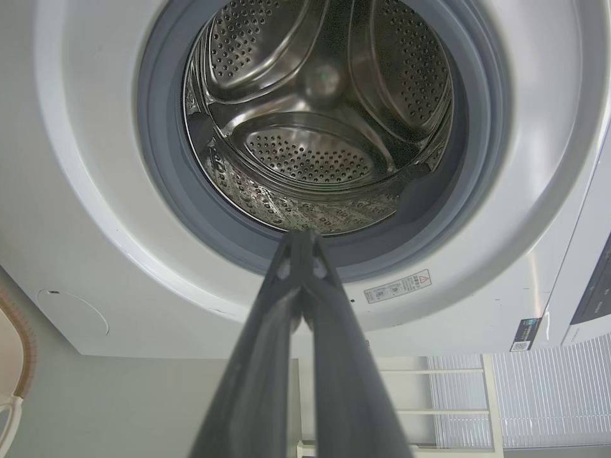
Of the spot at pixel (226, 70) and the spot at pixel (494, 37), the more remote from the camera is the spot at pixel (226, 70).
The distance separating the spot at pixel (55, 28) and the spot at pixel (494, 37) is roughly 0.359 m.
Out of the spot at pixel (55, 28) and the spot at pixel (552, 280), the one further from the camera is the spot at pixel (552, 280).
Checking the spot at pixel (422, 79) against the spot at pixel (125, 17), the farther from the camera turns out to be the spot at pixel (422, 79).
